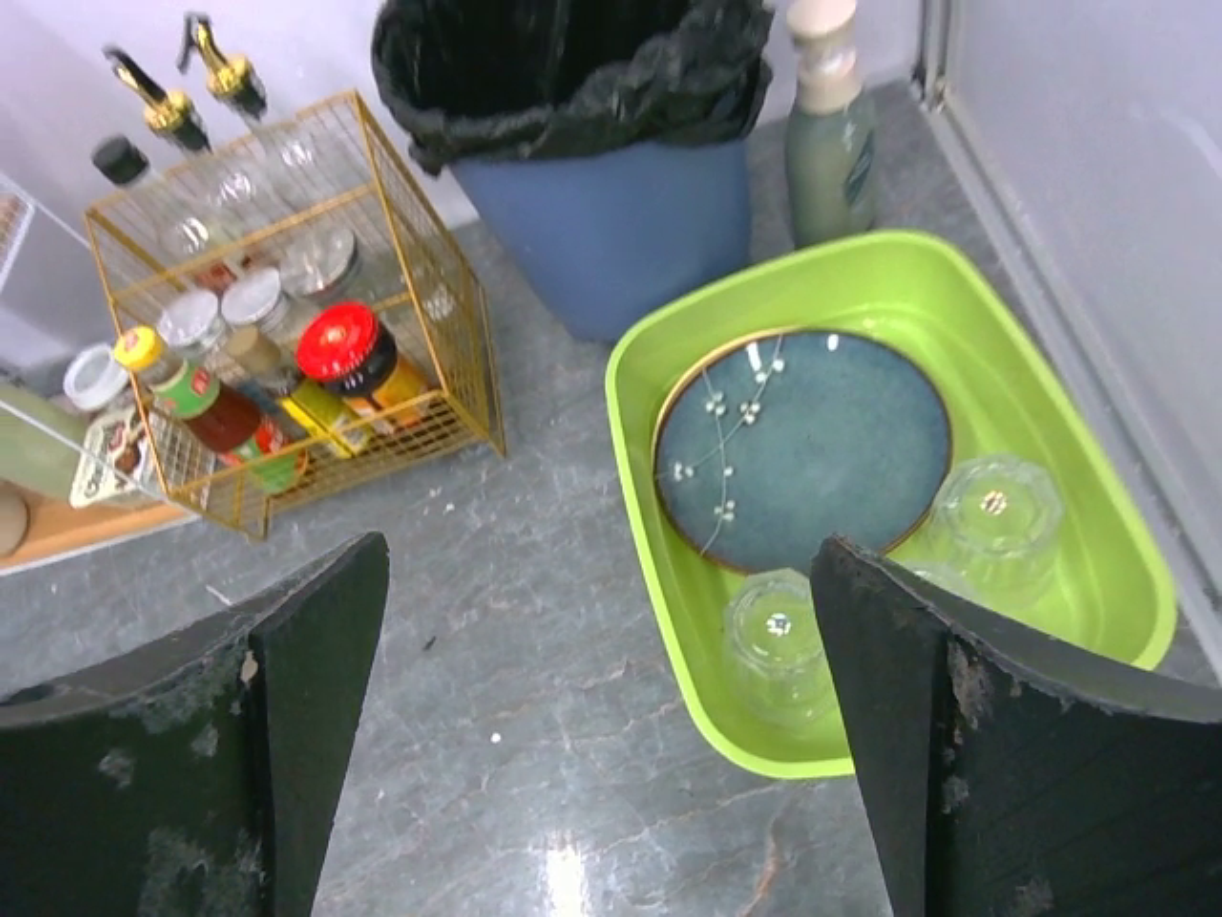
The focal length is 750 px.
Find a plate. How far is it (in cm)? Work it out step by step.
Location: (799, 438)
Opposite edges: (655, 456), (949, 444)
Size in the image = sqrt((949 - 655)**2 + (456 - 444)**2) = 294 px
True size ~ 20.8 cm
Distance from the camera = focal length * true size / size in the image = 750 * 20.8 / 294 = 53.1 cm
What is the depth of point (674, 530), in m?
0.540
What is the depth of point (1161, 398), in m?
0.515
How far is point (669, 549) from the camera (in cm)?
52.8
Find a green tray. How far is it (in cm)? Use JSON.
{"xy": [898, 287], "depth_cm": 57.6}
